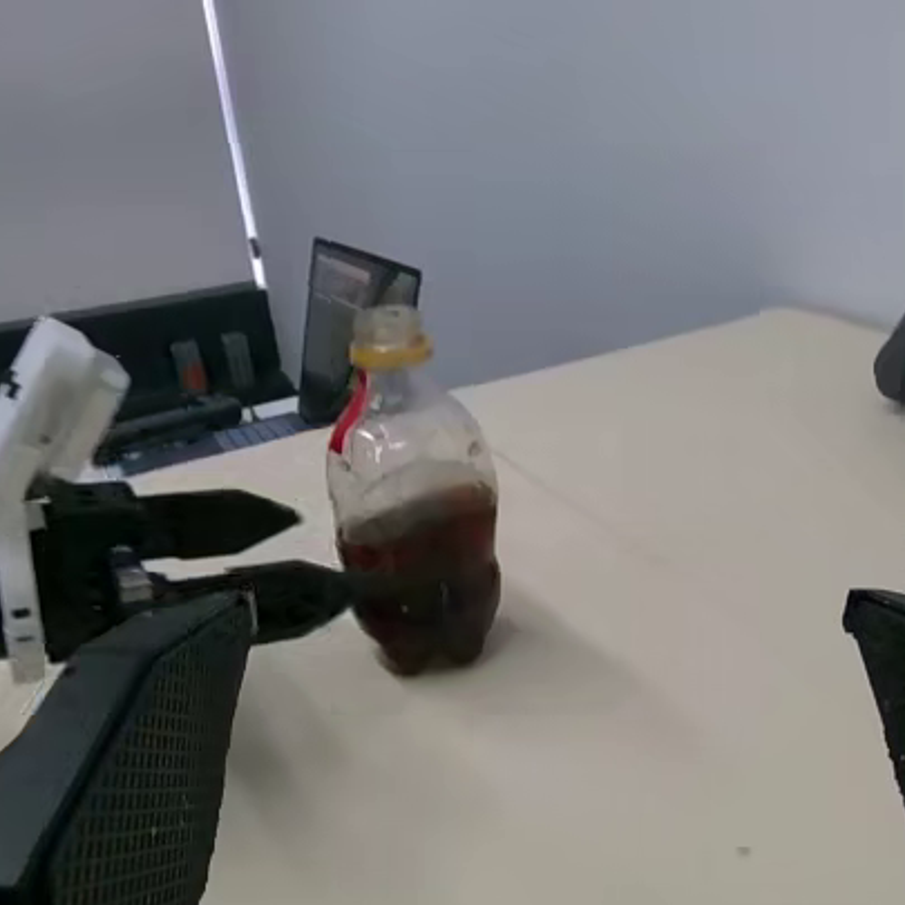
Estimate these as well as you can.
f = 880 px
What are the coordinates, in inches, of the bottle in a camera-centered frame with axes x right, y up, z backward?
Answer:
(-0.9, 1.1, -13.2)
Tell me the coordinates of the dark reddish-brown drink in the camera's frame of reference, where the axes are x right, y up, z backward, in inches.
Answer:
(-0.8, -0.4, -13.7)
